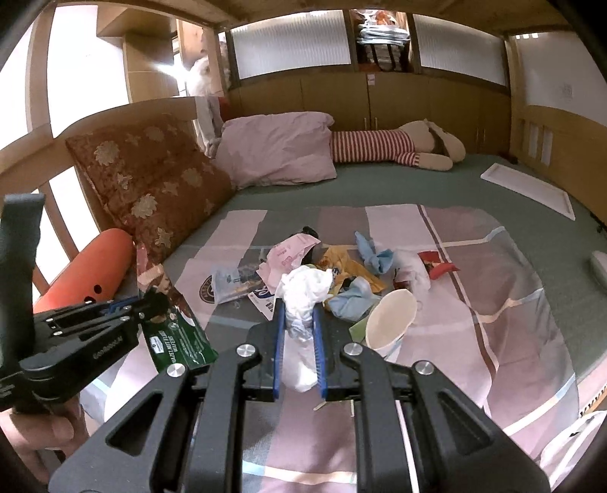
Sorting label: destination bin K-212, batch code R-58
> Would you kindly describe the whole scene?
The photo shows a bed in a wood-trimmed space, with pillows and a plush toy in striped clothing around the edges and cabinets at the back. A pile of crumpled items and a cup sits on a plaid cloth in the middle. Dark gripper jaws hold something white and crumpled in the foreground, and another gripper at the left holds a green and brown packet.
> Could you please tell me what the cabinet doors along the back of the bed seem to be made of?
Wood or a wood-like panel
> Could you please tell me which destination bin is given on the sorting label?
K-212
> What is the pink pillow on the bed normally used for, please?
It is normally used to support a person's head while resting or sleeping.
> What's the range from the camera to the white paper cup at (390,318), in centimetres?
22.3 cm
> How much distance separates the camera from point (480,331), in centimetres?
25.0 cm
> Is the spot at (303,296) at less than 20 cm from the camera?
Yes
